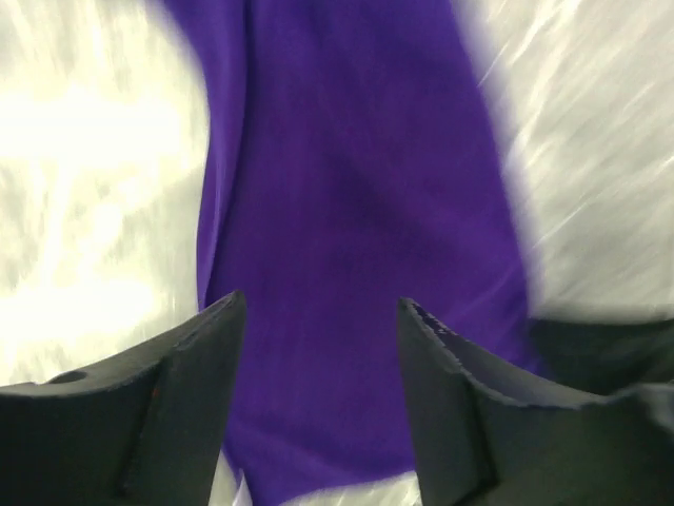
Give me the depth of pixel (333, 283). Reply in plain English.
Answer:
Estimated at 294 millimeters.
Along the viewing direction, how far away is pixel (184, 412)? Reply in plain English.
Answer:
Somewhere near 91 millimeters.
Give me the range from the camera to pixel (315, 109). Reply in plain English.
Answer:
Depth: 266 millimeters.
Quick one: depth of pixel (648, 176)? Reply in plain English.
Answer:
Close to 359 millimeters.
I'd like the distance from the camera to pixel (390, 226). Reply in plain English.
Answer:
It's roughly 298 millimeters from the lens.
